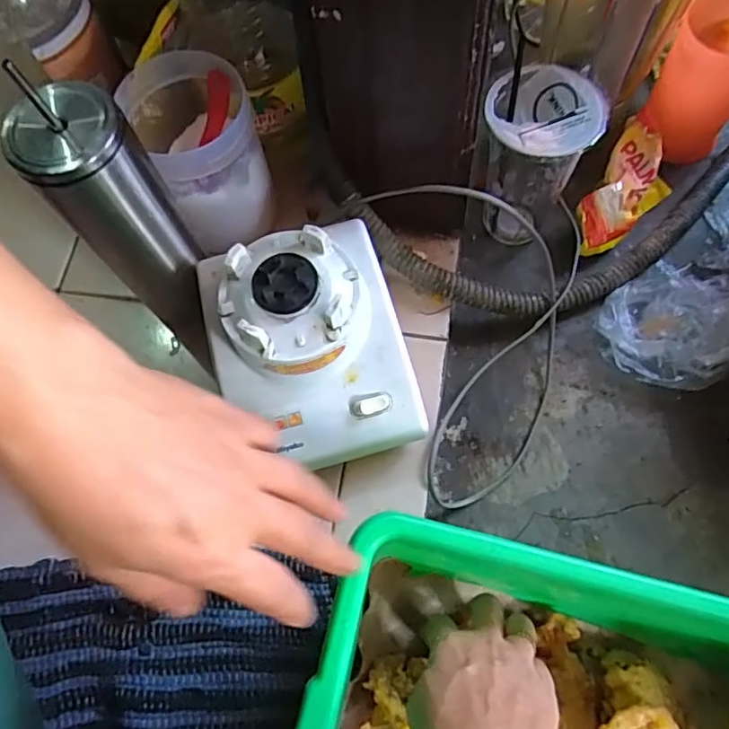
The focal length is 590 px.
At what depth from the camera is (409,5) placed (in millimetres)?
359

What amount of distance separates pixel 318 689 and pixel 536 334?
0.354m

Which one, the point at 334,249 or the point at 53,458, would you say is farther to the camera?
the point at 334,249

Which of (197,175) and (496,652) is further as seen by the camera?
(197,175)

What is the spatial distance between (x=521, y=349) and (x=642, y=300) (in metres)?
0.123

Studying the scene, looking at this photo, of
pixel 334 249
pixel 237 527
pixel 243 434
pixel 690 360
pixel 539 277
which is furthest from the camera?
pixel 539 277

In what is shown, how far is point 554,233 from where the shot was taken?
1.875 feet

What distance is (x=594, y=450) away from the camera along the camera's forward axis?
51.5 centimetres

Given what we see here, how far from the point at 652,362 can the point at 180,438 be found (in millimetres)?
440

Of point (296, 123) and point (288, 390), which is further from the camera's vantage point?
point (296, 123)

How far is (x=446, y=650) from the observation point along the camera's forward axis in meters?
0.353

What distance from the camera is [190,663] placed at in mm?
439

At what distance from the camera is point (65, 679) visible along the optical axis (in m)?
0.445

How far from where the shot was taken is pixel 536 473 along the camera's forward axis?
511 mm

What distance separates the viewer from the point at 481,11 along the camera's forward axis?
0.346 metres

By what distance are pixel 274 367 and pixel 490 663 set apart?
0.233 m

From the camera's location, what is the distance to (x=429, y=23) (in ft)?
1.210

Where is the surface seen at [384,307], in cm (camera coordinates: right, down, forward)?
(1.6, -4.4, 46.1)

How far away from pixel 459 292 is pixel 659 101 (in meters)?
0.262

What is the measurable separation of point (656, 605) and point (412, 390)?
0.691ft

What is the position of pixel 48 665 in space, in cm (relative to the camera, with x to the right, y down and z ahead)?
(-23.9, 22.8, 45.0)

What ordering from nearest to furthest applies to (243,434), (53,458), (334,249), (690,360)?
(53,458), (243,434), (334,249), (690,360)

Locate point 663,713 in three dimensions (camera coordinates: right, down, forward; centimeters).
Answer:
(19.5, 22.8, 38.8)
